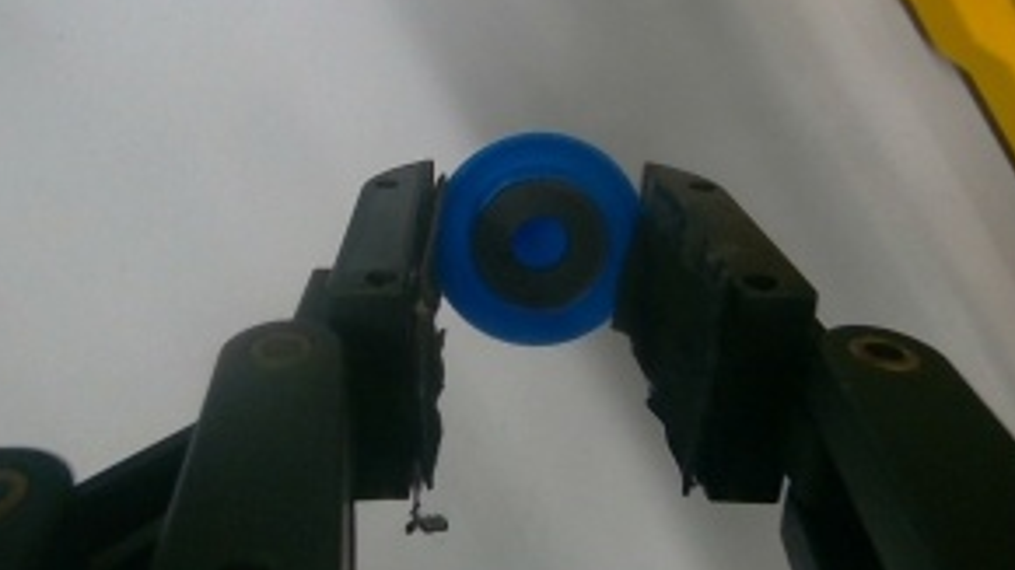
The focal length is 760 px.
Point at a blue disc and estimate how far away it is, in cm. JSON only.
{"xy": [540, 197], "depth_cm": 8.4}
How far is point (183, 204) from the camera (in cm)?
20.3
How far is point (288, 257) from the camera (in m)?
0.204
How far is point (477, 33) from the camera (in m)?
0.207
